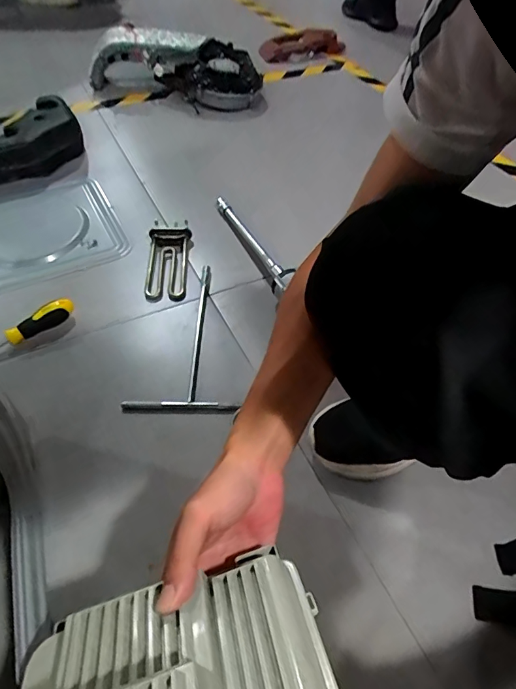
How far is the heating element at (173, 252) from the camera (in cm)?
80.3
